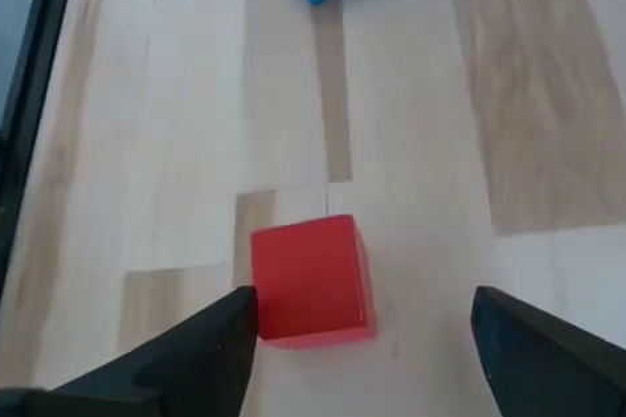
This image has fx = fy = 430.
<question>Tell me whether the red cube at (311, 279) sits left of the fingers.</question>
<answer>yes</answer>
